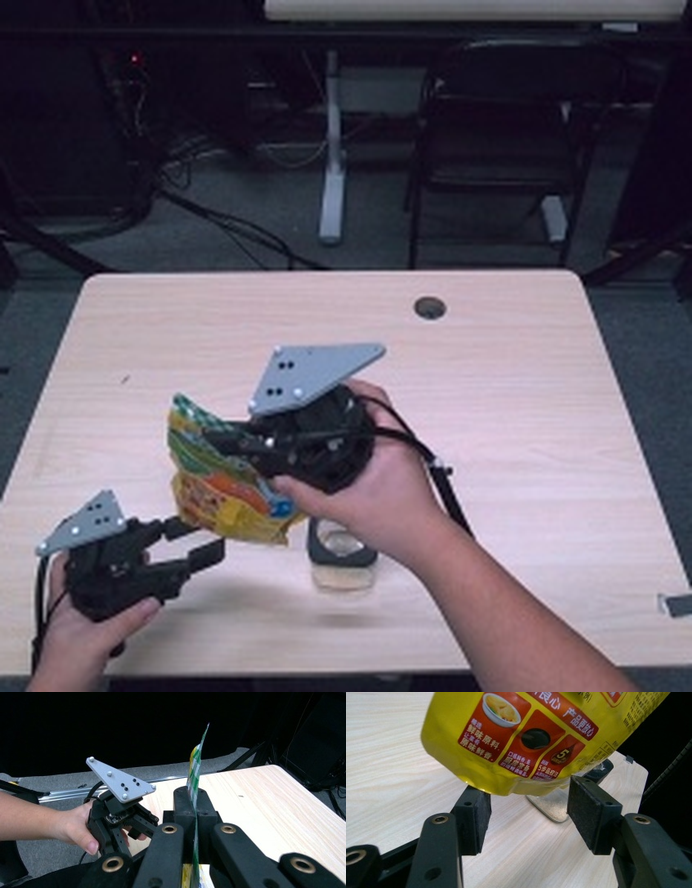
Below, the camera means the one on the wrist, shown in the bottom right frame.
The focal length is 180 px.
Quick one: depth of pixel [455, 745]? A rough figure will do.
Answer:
0.09 metres
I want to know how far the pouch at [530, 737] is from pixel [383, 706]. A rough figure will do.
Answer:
0.34 metres
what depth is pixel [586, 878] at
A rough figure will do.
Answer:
0.19 metres
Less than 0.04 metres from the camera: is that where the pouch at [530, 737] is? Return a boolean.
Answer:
False
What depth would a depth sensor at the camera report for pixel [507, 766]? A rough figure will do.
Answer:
0.10 metres
